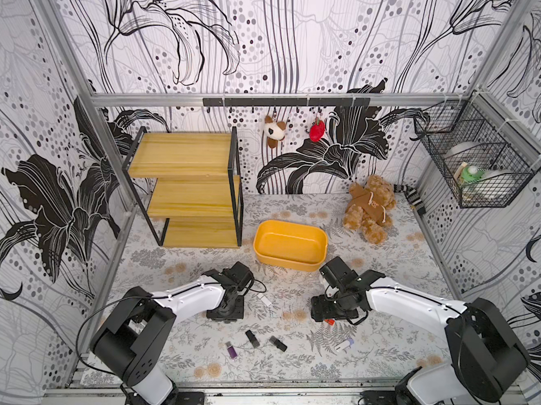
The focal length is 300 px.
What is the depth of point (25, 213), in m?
0.704
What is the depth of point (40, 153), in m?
0.744
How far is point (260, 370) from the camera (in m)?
0.812
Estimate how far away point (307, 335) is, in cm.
87.4
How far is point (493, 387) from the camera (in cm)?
42.4
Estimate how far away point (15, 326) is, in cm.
69.4
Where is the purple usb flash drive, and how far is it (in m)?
(232, 351), 0.845 m
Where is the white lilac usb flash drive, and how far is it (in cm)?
(349, 342), 85.2 cm
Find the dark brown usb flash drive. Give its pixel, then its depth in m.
(282, 347), 0.850 m
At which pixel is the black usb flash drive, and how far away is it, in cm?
(254, 341), 85.9 cm
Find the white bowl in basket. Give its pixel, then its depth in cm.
(473, 152), 80.1 cm
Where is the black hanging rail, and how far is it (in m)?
(207, 102), 0.923 m
